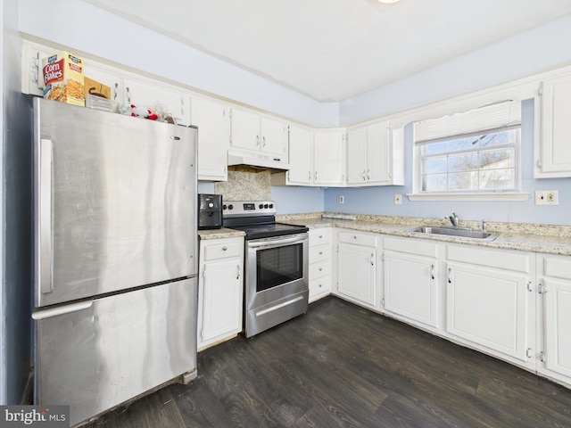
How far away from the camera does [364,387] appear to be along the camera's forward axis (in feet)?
5.27

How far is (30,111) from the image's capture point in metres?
1.61

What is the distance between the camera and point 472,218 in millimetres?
2416

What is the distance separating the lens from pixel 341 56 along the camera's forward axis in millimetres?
2393

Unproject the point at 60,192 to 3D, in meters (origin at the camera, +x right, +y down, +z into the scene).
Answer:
(-1.09, -0.11, 1.18)

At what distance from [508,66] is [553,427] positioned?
8.54ft

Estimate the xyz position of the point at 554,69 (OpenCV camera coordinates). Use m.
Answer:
(2.05, -1.11, 1.86)

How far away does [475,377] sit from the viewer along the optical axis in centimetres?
168

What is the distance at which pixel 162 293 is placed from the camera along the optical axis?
1.52 meters

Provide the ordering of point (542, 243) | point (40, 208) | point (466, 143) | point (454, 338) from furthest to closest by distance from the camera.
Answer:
point (466, 143)
point (454, 338)
point (542, 243)
point (40, 208)

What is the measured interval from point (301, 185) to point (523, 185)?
2152 millimetres

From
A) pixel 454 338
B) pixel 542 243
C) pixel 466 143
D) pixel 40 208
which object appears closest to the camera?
pixel 40 208

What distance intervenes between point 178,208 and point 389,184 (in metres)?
2.33

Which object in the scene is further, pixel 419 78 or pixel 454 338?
pixel 419 78

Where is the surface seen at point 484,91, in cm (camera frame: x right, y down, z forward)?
(180, -111, 221)

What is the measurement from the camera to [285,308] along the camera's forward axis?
2396mm

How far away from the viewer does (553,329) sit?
159 centimetres

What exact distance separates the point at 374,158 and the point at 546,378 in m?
2.34

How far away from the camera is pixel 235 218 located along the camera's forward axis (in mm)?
2596

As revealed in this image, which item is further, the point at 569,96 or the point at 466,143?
the point at 466,143

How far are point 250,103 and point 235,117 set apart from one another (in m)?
0.35

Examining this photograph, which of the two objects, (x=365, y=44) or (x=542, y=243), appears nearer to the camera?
(x=542, y=243)

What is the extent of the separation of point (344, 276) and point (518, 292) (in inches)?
59.2
